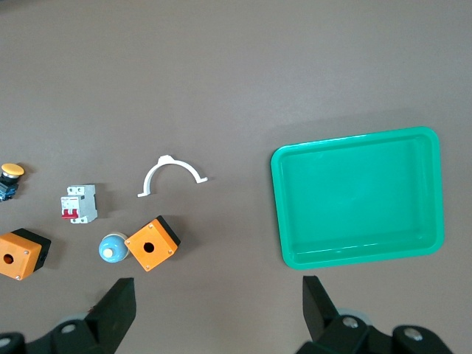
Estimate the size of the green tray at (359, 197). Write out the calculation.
Real span ≈ 33.2 cm
Edge pixels: (276, 209), (441, 188)
Span in the image = √((441 - 276)² + (209 - 188)²) = 166 px
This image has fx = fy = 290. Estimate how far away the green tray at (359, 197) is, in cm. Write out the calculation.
Depth = focal length · real span / span in the image = 290 · 33.2 / 166 = 58.0 cm
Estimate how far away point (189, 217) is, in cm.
62.4
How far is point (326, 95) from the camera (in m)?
0.575
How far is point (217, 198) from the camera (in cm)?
61.5
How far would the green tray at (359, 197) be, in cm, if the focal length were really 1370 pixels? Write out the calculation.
Depth = focal length · real span / span in the image = 1370 · 33.2 / 166 = 274.0 cm
